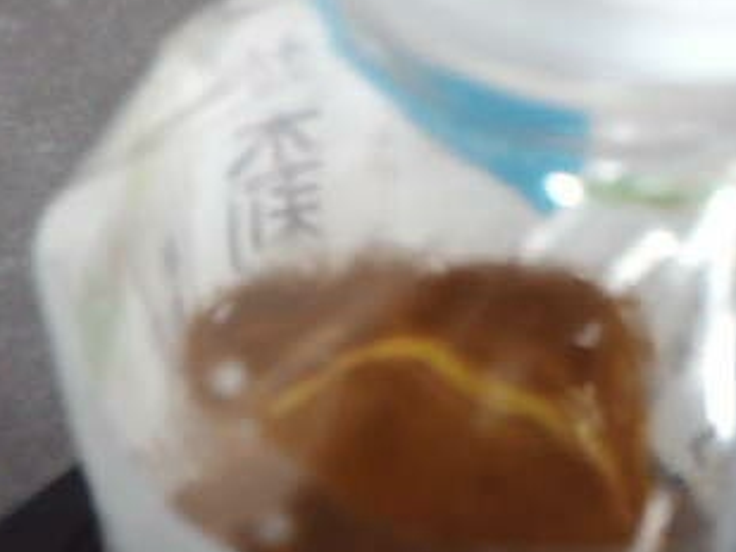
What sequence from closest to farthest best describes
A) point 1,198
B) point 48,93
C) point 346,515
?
1. point 346,515
2. point 1,198
3. point 48,93

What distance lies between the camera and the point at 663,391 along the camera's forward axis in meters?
0.245

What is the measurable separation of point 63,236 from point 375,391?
0.345 feet

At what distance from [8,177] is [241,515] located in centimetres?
16.7

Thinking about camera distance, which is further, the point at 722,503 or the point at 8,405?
the point at 8,405

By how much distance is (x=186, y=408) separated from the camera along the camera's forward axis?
0.231 m

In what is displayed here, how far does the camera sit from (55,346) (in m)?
0.262

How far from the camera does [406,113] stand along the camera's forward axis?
1.002 ft

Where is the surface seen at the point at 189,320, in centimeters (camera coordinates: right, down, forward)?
(-4.1, 1.0, 25.3)

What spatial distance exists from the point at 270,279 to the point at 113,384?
0.043 m

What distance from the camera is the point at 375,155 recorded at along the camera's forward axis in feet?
0.955

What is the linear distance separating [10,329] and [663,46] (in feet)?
0.685

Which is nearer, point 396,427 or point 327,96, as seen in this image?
point 396,427

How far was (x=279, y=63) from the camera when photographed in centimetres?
32.2

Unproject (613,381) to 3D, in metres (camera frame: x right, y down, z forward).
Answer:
(0.055, 0.024, 0.243)

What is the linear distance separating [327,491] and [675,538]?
3.72 inches

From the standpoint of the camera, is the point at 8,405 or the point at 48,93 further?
the point at 48,93

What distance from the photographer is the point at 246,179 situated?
28.5cm

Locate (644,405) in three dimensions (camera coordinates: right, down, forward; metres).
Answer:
(0.061, 0.029, 0.240)

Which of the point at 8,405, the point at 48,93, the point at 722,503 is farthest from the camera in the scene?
the point at 48,93

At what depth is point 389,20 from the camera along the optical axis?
0.330 m

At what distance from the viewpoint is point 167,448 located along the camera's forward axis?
0.364 ft
